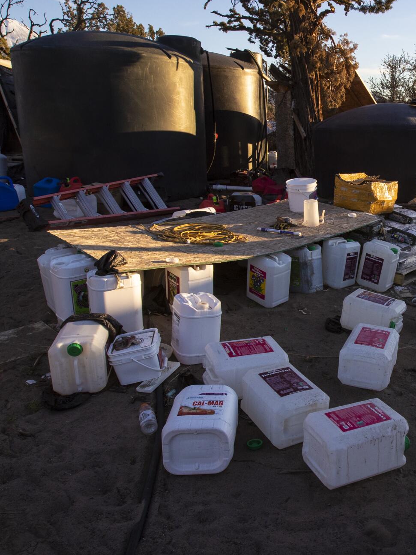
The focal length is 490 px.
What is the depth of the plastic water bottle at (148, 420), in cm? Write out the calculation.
Edge pixels: (143, 402), (151, 434)
Physical span: about 22.8 cm
Span in pixels = sqrt((151 - 143)^2 + (434 - 402)^2) = 33 px
Depth = focal length * physical span / span in pixels = 490 * 22.8 / 33 = 338.5 cm
